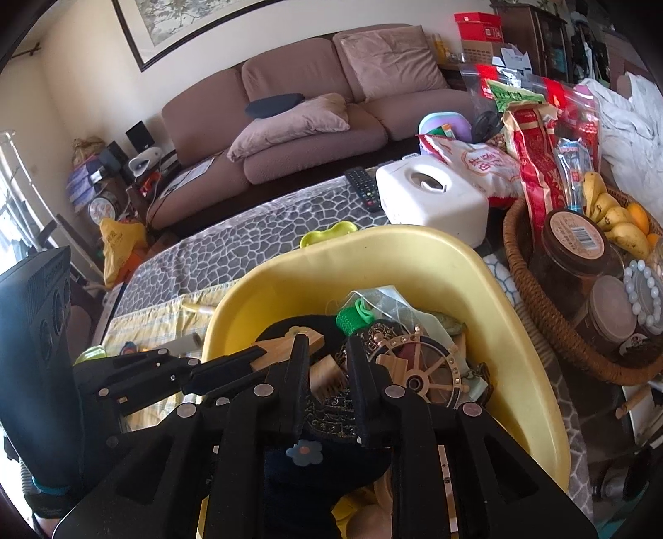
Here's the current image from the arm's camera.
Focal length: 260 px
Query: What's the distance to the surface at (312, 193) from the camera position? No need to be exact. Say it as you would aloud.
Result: Twenty-three inches.
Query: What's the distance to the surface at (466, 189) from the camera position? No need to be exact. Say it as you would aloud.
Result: Eleven inches.
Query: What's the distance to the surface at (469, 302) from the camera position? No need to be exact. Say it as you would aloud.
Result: Seven inches.
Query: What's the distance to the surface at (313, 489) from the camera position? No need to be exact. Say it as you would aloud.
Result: Four inches.
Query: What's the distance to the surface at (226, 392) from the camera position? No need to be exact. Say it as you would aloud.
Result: Five inches.
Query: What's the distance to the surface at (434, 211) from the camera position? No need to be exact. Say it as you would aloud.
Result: Eleven inches.
